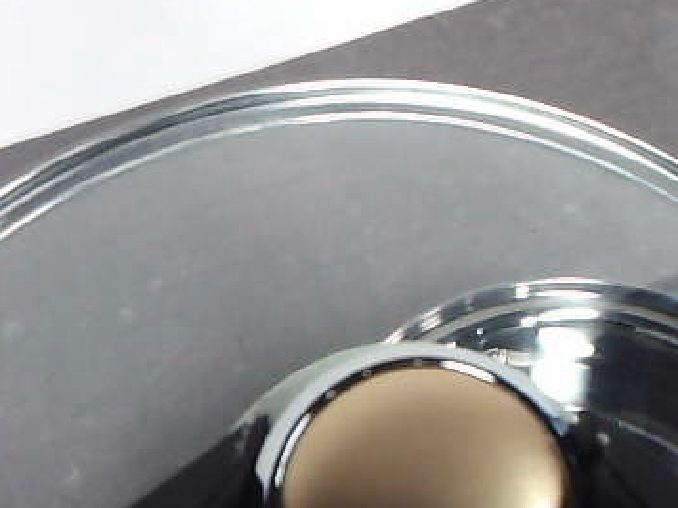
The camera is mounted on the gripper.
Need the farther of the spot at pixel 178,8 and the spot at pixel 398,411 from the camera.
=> spot at pixel 178,8
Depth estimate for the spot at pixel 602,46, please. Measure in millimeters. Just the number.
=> 767
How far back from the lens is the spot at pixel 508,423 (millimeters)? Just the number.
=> 108
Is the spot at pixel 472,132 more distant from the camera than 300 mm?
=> no
